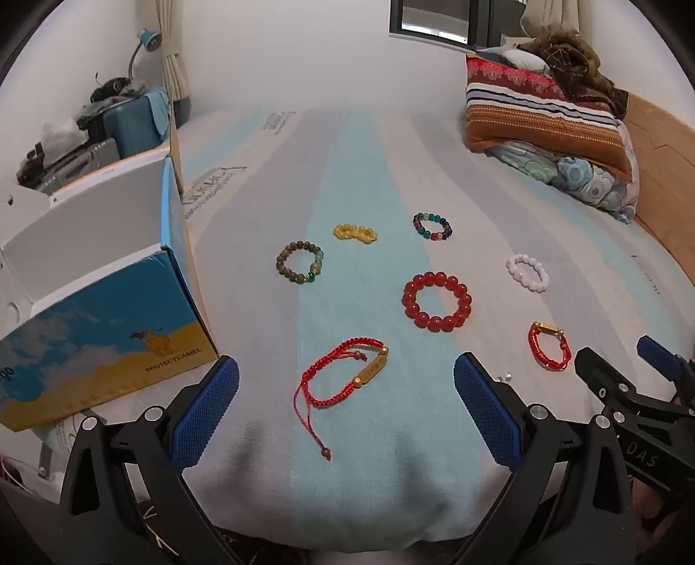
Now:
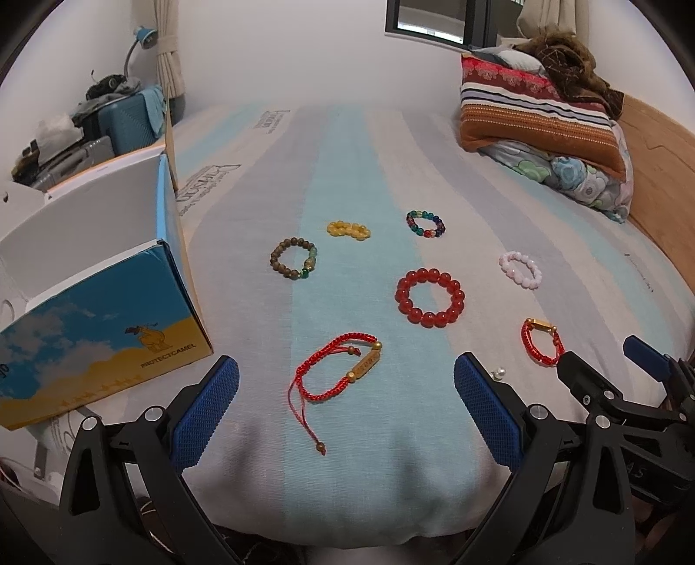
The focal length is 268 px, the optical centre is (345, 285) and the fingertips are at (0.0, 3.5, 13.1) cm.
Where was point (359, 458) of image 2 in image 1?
[367, 464]
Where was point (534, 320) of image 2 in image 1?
[541, 324]
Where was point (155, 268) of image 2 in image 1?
[159, 274]
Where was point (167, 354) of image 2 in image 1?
[172, 358]
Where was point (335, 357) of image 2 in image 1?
[341, 362]
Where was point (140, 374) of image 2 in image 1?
[145, 378]
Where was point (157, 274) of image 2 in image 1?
[161, 280]
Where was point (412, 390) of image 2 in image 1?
[421, 398]
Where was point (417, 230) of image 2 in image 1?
[424, 232]
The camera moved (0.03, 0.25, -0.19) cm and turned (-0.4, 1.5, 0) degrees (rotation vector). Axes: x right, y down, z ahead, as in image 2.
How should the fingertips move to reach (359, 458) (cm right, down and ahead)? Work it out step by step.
In image 1: (367, 464)
Lens distortion: too large to triangulate
Depth ≈ 15.7 cm
Right of the camera ≈ 1.0 cm
Down from the camera ≈ 12.0 cm
From the fingertips = (right, down, depth) - fingertips = (1.0, 12.0, 15.7) - (0.0, 3.5, 13.1) = (1.0, 8.5, 2.6) cm
Would closing now pinch that exact spot? no
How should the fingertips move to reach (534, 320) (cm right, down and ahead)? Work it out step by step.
In image 1: (541, 324)
Lens distortion: too large to triangulate
Depth ≈ 24.2 cm
Right of the camera ≈ 21.0 cm
Down from the camera ≈ 3.9 cm
From the fingertips = (right, down, depth) - fingertips = (21.0, 3.9, 24.2) - (0.0, 3.5, 13.1) = (21.0, 0.4, 11.1) cm
Would closing now pinch that exact spot? no
